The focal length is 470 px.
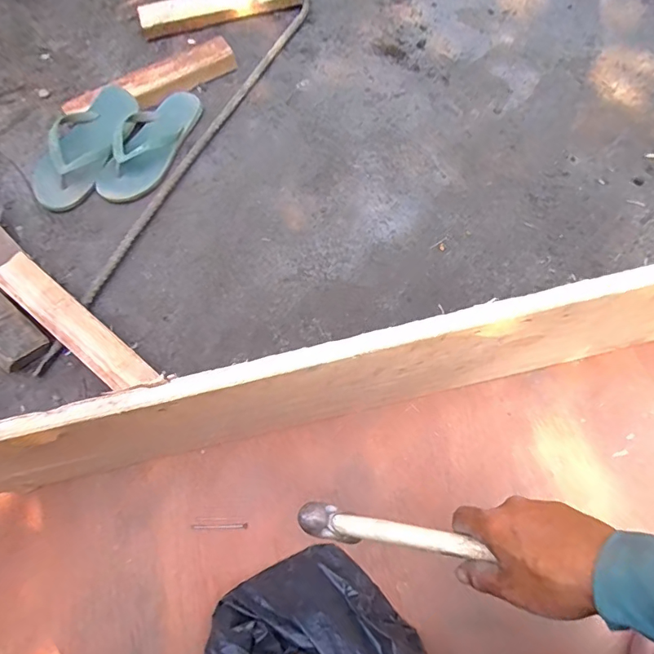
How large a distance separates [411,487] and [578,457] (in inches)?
8.39

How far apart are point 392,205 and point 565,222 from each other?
0.296m

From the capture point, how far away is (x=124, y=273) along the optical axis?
0.788 meters

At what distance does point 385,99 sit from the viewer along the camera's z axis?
0.906m

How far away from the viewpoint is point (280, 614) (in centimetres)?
49.2

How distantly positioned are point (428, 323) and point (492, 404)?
28.0 centimetres

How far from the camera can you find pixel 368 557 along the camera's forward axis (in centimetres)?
55.7

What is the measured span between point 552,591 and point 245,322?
1.854 ft

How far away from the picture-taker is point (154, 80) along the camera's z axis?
903 millimetres

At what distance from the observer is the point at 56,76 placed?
1.039m

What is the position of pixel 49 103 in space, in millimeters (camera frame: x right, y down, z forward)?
(-583, -470, 985)

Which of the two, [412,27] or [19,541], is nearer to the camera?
[19,541]

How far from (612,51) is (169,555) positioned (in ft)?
3.860

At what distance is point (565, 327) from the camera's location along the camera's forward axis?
454 millimetres

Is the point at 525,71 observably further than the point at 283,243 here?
Yes

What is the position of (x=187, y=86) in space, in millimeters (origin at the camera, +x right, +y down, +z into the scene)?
(-275, -475, 924)

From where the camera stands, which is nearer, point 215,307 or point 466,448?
point 466,448

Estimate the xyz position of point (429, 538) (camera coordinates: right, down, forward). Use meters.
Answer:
(0.085, 0.176, 0.391)

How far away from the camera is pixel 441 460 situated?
0.593 meters

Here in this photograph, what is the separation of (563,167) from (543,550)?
732 mm

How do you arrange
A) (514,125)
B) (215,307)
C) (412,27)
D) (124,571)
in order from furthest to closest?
(412,27), (514,125), (215,307), (124,571)

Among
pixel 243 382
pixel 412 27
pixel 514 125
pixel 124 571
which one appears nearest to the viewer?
pixel 243 382

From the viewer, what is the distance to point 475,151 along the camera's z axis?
2.827ft
